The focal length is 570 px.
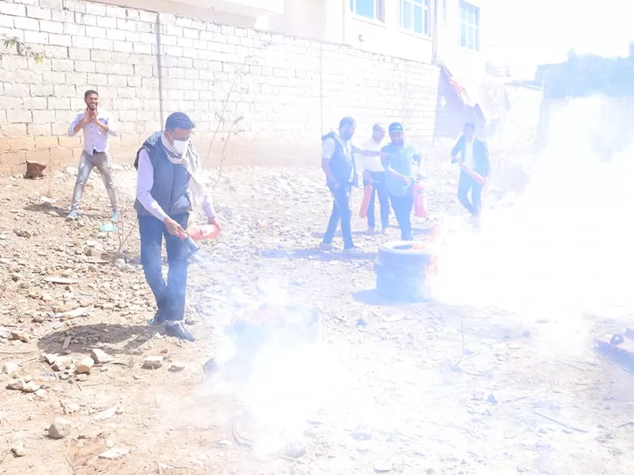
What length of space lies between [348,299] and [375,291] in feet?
1.34

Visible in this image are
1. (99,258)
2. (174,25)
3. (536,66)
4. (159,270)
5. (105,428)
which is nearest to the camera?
(105,428)

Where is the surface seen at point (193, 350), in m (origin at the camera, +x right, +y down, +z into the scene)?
(-0.95, 0.88, 4.45)

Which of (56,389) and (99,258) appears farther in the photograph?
(99,258)

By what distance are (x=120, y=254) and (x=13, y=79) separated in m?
3.56

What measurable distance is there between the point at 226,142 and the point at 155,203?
7394mm

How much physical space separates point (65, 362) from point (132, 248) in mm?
2965

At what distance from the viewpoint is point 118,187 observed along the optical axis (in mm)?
9078

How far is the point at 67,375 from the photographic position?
3941 millimetres

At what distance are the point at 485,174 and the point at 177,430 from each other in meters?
6.97

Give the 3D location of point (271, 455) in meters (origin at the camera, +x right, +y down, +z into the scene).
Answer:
(-0.24, 1.15, 3.01)

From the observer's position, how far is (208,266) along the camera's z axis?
675 cm

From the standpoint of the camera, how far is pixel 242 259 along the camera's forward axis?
717 centimetres

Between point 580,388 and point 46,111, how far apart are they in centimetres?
804

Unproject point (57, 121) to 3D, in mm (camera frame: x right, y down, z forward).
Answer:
(-3916, -1747, 8726)

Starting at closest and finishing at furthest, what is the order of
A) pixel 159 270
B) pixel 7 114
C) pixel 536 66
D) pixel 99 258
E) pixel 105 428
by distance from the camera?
pixel 105 428, pixel 159 270, pixel 99 258, pixel 7 114, pixel 536 66

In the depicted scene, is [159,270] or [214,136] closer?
[159,270]

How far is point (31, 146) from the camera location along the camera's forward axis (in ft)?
27.8

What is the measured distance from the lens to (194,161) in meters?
4.58

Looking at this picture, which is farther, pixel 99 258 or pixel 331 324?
pixel 99 258

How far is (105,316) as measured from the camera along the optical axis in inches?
198

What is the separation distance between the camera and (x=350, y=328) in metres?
5.05

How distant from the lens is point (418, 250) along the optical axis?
18.4 ft
